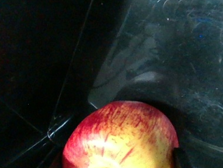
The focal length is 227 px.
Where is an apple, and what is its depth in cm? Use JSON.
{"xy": [120, 157], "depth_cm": 12.2}
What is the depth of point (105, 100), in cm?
19.0
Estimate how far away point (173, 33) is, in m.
0.158
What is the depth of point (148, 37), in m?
0.164
